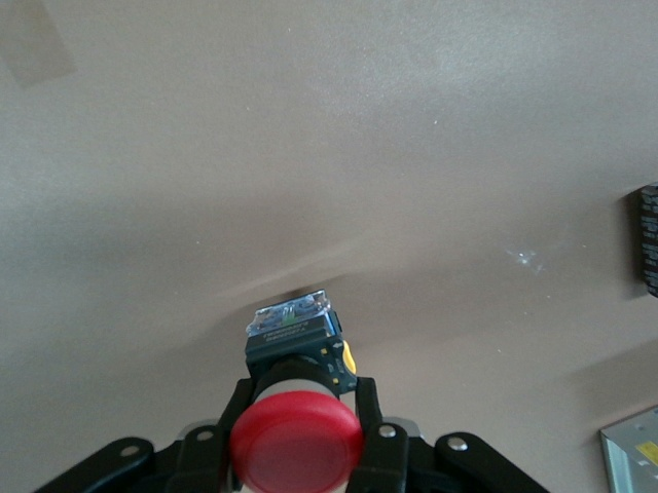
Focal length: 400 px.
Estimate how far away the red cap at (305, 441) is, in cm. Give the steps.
True size ≈ 3.8 cm
Opposite edges: (230, 441), (362, 441)
Size in pixels = 362 - 230 = 132 px
Distance from the camera = focal length × true size / size in pixels = 400 × 3.8 / 132 = 11.5 cm
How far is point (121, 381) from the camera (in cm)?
19.5
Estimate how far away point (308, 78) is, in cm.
17.4
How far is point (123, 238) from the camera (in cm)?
17.9
